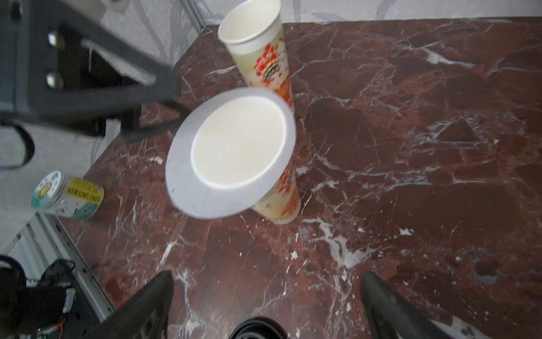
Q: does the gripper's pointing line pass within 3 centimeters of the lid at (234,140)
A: Nope
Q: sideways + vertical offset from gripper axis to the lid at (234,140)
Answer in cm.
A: Left: 2.8 centimeters, up: 3.6 centimeters
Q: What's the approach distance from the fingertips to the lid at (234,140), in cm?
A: 9.5 centimeters
